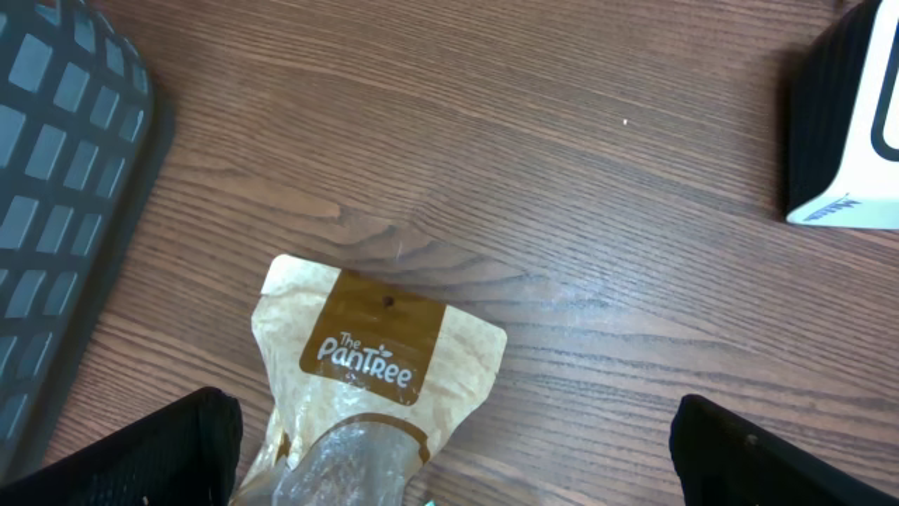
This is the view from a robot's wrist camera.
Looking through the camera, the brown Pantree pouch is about 9.9 inches away.
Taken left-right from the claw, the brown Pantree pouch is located 1.5 inches left.
